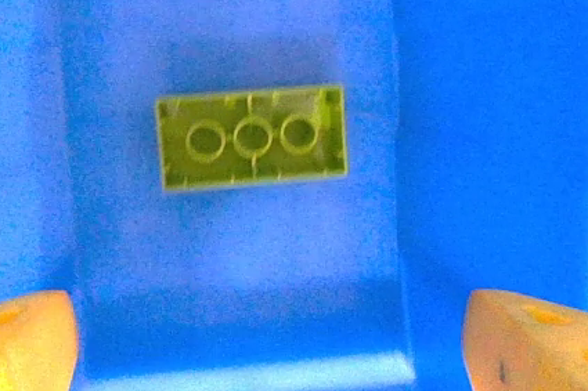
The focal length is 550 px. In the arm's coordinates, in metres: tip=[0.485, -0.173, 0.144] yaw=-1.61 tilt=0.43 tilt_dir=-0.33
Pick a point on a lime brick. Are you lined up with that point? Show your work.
Lime brick: pixel (252, 138)
Spot straight below the gripper: (228, 193)
Gap right in the image: about 0.007 m
Gap up in the image: about 0.022 m
Image right, in the arm's axes = (cos(yaw), sin(yaw)) = (cos(-1.61), sin(-1.61)) = (-0.039, -0.999)
Image up, in the arm's axes = (-sin(yaw), cos(yaw)) = (0.999, -0.039)
Move = gap right * image right + gap up * image up = 0.007 * (-0.039, -0.999) + 0.022 * (0.999, -0.039) = (0.022, -0.008) m
New position = tip + move = (0.485, -0.173) + (0.022, -0.008) = (0.507, -0.181) m
Distance to move = sqrt(0.022^2 + (-0.008)^2) = 0.023 m
Lined up (within 0.02 m)? 0.023 >= 0.02, so no
